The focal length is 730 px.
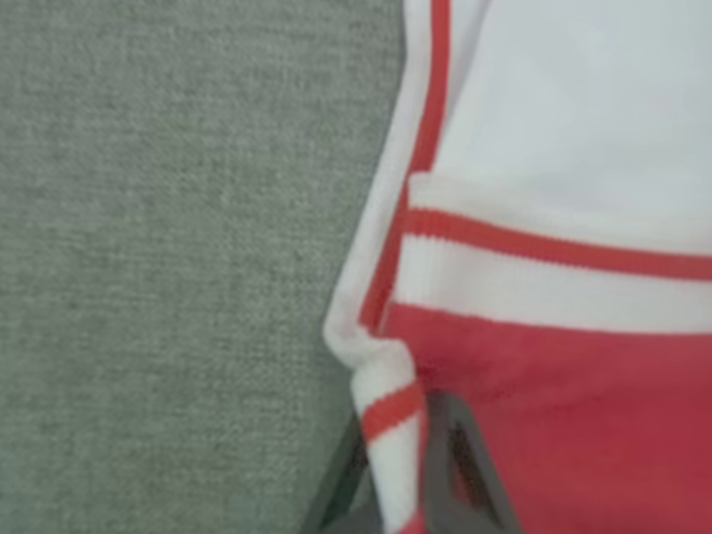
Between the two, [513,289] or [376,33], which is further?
[376,33]

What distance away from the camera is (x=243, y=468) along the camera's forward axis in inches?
4.06

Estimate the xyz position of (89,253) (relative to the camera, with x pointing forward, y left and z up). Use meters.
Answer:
(0.112, 0.040, 0.002)

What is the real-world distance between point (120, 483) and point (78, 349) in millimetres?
21

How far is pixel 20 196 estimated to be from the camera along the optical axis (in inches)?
4.51

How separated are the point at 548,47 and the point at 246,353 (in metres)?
0.075

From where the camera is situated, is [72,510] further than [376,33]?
No

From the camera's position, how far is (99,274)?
11.1 centimetres

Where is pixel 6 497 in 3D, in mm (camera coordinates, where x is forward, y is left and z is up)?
(99, 49, -32)

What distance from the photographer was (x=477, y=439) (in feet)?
0.292

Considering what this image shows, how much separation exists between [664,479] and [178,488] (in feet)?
0.242

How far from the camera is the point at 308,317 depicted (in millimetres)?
112

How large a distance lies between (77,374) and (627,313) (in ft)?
0.275

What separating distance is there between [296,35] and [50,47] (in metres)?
0.039

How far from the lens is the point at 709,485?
106 mm

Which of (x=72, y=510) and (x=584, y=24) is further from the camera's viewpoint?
(x=584, y=24)

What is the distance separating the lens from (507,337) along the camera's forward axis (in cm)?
10.8

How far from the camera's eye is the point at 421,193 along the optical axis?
0.118 meters

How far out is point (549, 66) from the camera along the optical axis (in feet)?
0.429

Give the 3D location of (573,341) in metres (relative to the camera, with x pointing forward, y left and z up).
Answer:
(0.109, -0.034, -0.011)
